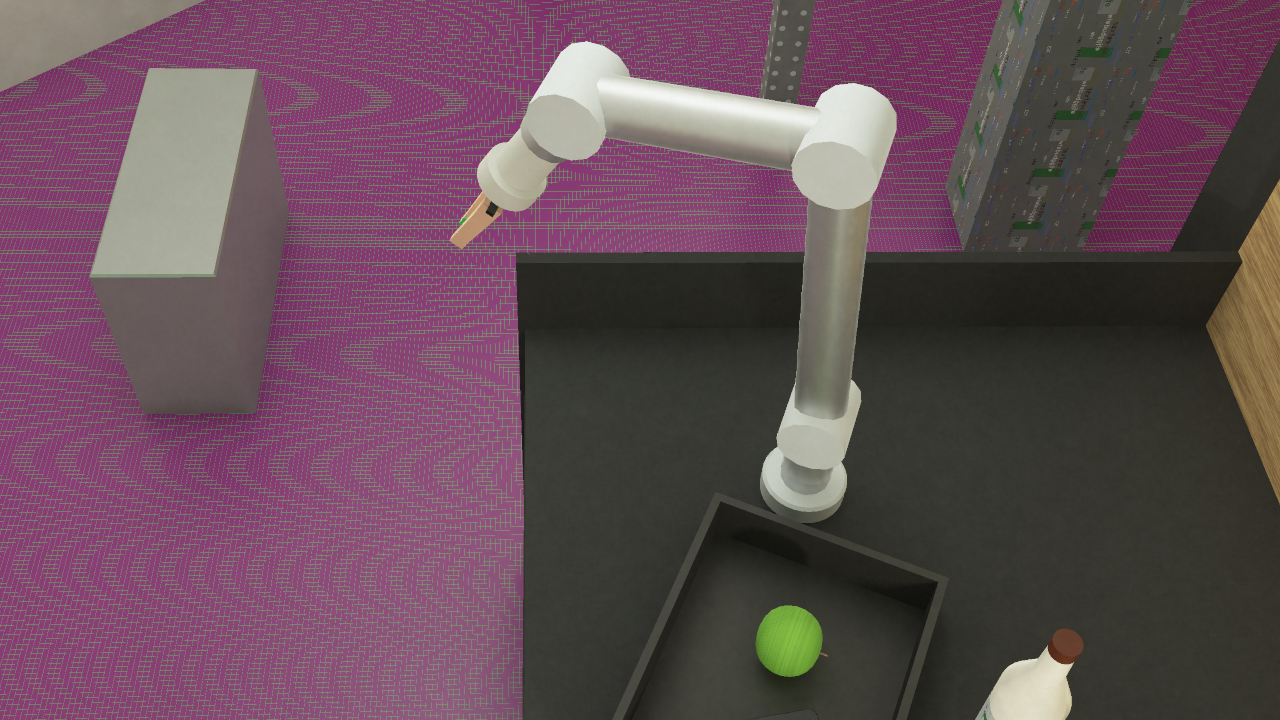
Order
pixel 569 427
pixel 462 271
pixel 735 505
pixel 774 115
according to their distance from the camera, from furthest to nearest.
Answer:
1. pixel 462 271
2. pixel 569 427
3. pixel 735 505
4. pixel 774 115

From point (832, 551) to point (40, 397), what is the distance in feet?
5.50

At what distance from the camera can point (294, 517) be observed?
95.16 inches

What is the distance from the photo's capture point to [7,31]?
9.916ft

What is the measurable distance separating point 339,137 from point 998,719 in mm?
2167

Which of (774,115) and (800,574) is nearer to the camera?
(774,115)

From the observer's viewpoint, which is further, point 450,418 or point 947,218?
point 947,218

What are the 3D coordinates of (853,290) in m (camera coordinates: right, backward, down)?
(0.229, -1.428, -0.075)

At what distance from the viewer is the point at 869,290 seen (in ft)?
6.17

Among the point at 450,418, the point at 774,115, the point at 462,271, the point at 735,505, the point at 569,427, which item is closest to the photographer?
the point at 774,115

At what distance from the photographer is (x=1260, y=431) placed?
1.83 metres

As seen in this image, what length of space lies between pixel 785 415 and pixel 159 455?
1.38 meters

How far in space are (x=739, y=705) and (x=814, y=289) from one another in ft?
1.65

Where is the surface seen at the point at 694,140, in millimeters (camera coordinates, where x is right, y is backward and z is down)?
(55, -1333, -220)

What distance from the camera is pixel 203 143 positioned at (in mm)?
2454

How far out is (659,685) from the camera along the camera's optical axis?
1.57 meters

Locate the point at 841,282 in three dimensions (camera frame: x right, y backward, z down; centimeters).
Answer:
(21.4, -141.0, -8.2)

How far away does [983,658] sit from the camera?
5.298 feet

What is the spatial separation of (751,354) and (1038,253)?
42.4 cm

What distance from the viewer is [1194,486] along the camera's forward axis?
1.79 m

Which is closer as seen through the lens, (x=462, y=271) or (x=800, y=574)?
(x=800, y=574)

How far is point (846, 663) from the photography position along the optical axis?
159.8 cm

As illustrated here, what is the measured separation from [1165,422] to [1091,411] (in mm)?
103
